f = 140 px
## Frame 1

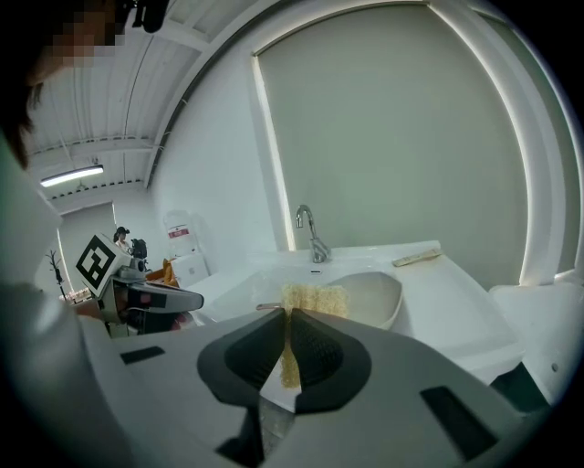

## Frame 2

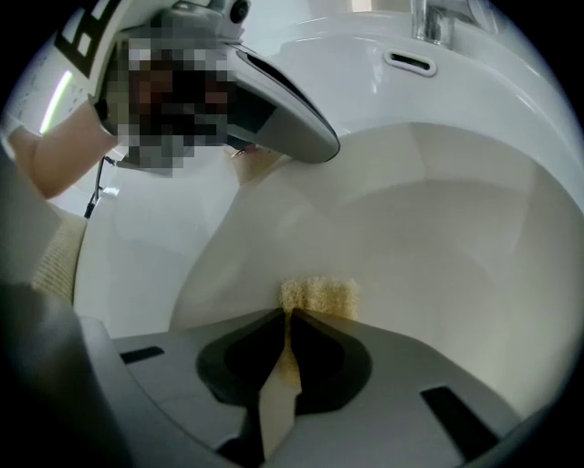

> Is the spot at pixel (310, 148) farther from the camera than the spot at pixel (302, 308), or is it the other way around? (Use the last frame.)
spot at pixel (302, 308)
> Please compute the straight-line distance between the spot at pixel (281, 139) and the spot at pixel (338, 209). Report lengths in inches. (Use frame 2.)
2.9
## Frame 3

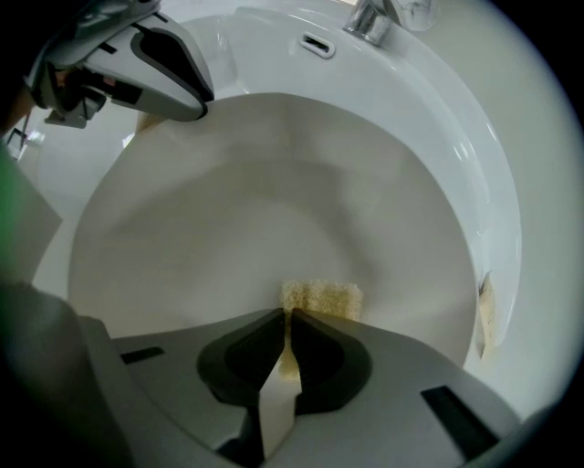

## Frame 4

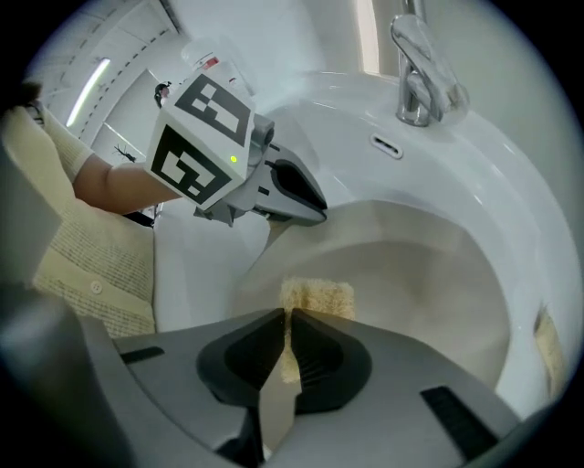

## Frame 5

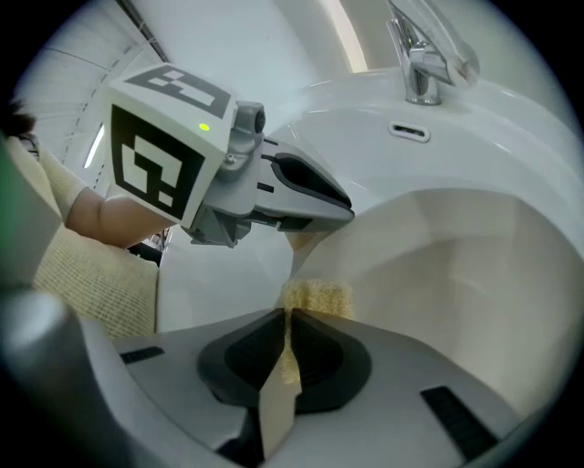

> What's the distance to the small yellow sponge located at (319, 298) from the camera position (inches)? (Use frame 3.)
4.6
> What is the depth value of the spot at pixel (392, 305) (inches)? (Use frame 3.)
3.6
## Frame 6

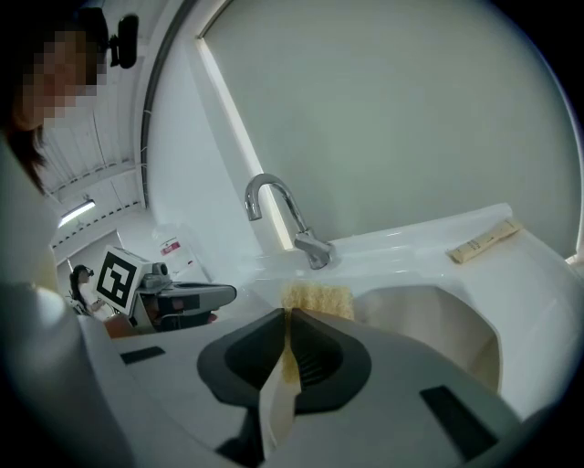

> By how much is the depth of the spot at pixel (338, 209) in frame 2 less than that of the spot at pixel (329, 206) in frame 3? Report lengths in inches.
0.9
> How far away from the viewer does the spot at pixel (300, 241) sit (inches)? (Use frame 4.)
8.4
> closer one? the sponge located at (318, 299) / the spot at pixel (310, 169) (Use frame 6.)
sponge located at (318, 299)
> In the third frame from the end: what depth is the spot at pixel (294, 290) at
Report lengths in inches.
4.8
